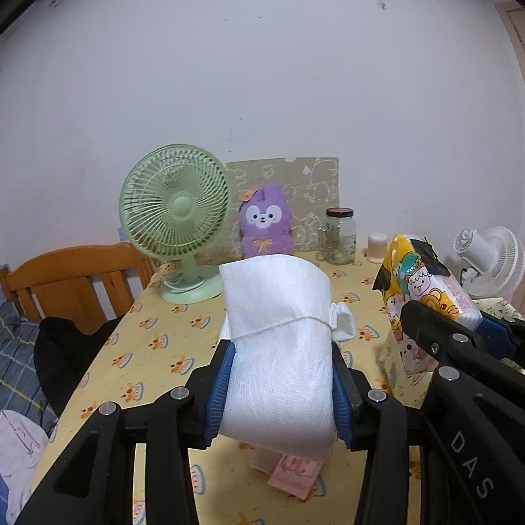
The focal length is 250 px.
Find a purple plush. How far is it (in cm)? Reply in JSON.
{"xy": [265, 215], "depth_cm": 61.6}
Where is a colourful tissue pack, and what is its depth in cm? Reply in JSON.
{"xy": [410, 274], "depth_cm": 12.4}
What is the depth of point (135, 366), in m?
0.342
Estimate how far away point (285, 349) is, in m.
0.098
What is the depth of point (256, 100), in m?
0.549
